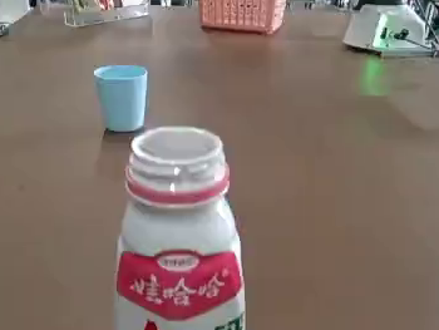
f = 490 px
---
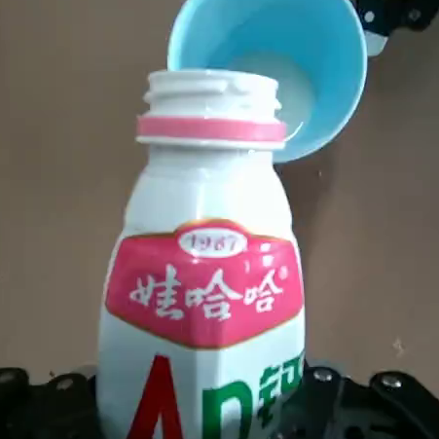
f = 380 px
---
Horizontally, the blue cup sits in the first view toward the left.
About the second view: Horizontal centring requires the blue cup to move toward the left.
